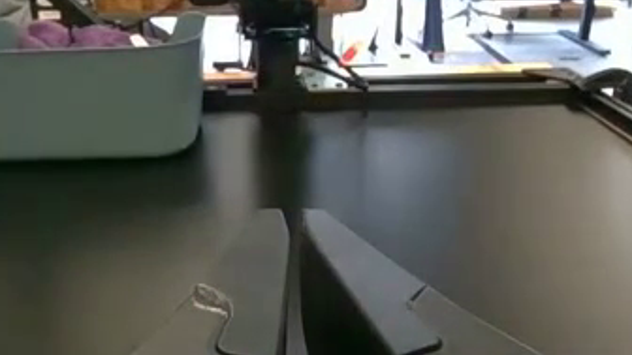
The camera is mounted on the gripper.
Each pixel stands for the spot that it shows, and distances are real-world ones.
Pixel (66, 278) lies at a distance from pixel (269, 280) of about 373 millimeters.
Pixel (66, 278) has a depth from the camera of 407 millimeters.
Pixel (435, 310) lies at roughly 72 millimeters from the camera.
